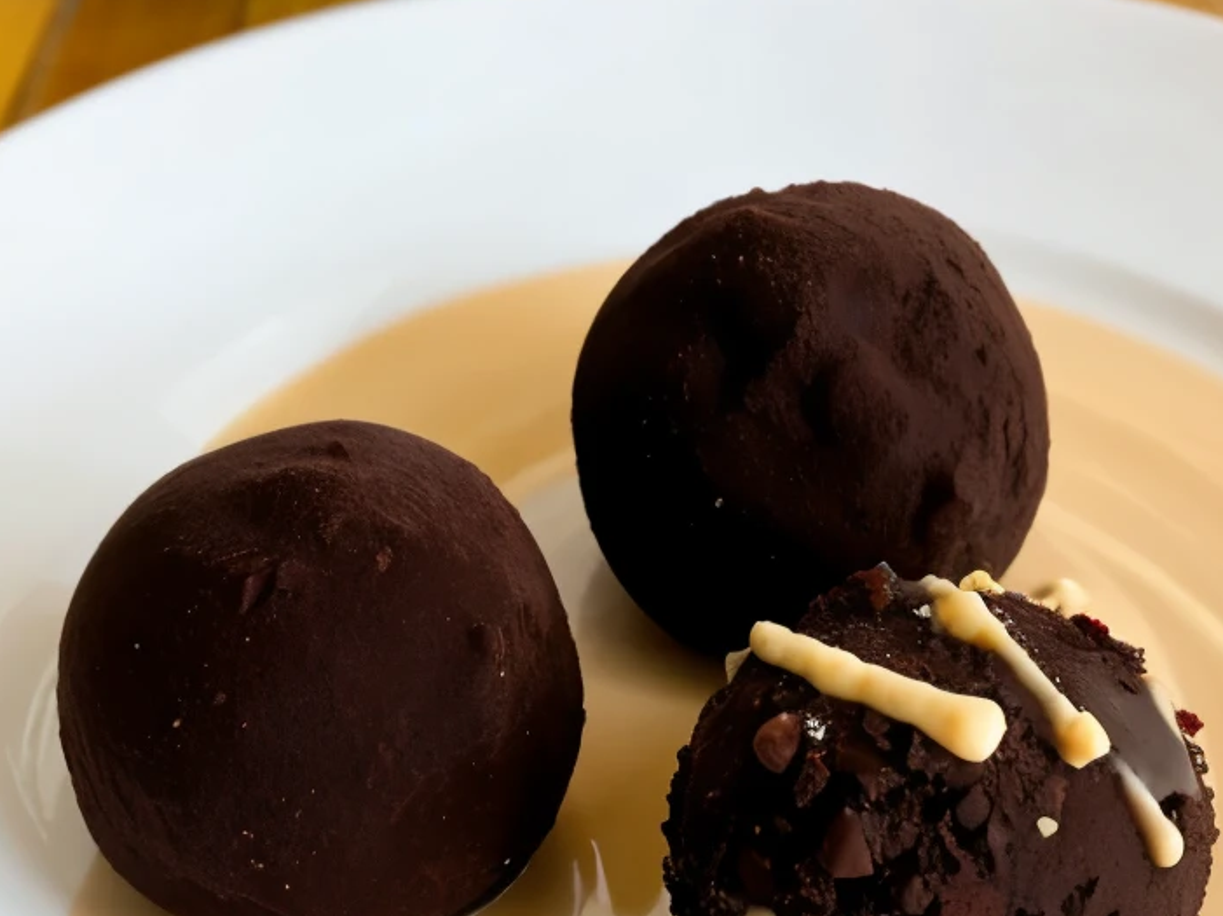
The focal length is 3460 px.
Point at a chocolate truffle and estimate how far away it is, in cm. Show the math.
Location: (936, 854)
Endpoints: (669, 864), (1209, 848)
Apparent size = sqrt((1209 - 669)**2 + (864 - 848)**2) = 540 px
Physical size ~ 4.0 cm
Depth = focal length * physical size / apparent size = 3460 * 4.0 / 540 = 25.6 cm
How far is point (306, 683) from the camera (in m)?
0.267
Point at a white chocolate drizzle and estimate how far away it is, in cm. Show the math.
Location: (885, 691)
Endpoints: (751, 634), (1000, 740)
Apparent size = sqrt((1000 - 751)**2 + (740 - 634)**2) = 271 px
Physical size ~ 2.0 cm
Depth = focal length * physical size / apparent size = 3460 * 2.0 / 271 = 25.5 cm
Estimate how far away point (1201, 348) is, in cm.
34.1
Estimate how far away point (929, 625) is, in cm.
26.5
